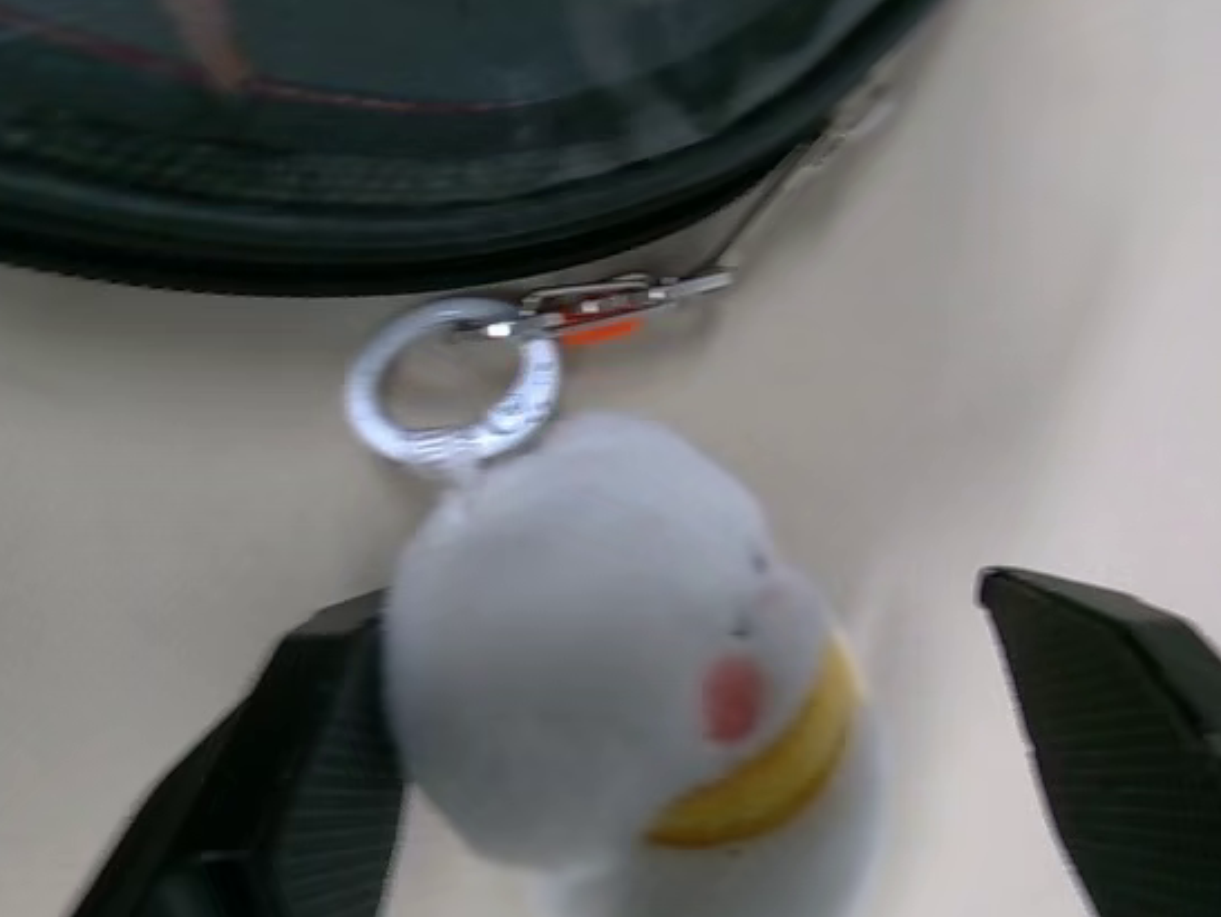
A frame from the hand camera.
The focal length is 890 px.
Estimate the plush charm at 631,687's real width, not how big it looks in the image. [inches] around 1.6 inches
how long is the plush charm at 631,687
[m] around 0.063 meters
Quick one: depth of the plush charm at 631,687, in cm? around 8.0 centimeters
